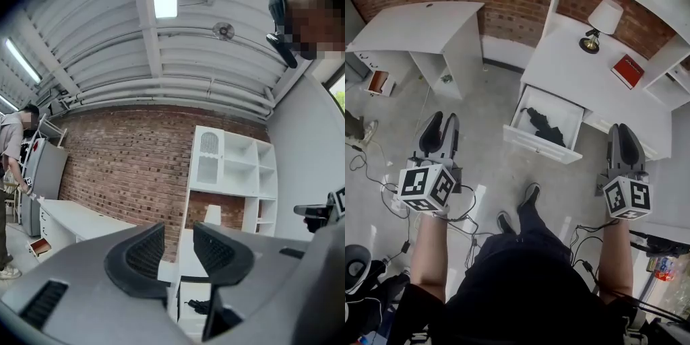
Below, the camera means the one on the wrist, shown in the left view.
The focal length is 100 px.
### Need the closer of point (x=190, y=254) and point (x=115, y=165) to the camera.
Point (x=190, y=254).

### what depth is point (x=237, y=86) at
About 1.16 metres.

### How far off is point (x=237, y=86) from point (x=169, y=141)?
About 1.46 metres.

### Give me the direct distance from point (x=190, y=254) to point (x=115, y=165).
About 1.34 metres.

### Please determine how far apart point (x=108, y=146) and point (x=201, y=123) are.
About 1.43 metres.

